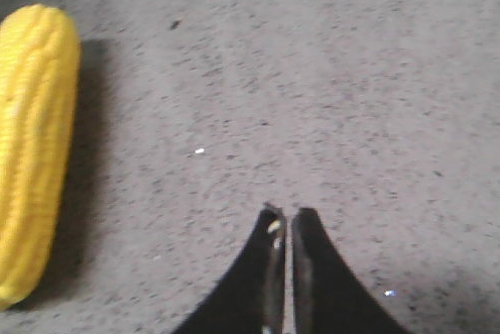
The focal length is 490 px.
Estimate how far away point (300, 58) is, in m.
0.285
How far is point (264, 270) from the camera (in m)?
0.086
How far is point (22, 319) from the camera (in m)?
0.208
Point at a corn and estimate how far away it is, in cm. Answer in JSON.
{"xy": [21, 94], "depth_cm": 22.3}
